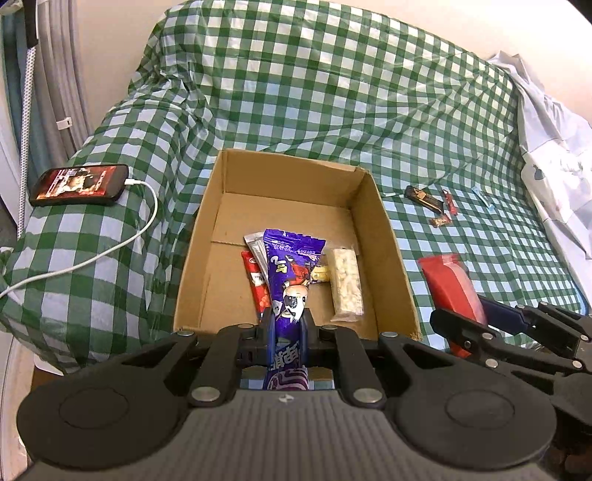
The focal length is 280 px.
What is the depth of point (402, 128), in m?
0.663
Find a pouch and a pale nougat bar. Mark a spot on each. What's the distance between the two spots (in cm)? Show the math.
Pouch: at (451, 285), depth ≈ 16.5 cm
Pale nougat bar: at (346, 285), depth ≈ 39.9 cm
Gap across the image ≈ 4.0 cm
Depth gap = 39.9 - 16.5 = 23.4 cm
Straight-line distance = sqrt(gap across the image^2 + depth gap^2) = sqrt(4.0^2 + 23.4^2) = 23.7 cm
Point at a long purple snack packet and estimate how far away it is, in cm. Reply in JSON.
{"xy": [292, 274], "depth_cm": 14.9}
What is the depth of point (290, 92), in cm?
63.9
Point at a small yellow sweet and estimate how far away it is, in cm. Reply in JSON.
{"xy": [321, 275], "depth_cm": 42.9}
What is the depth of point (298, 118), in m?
0.675
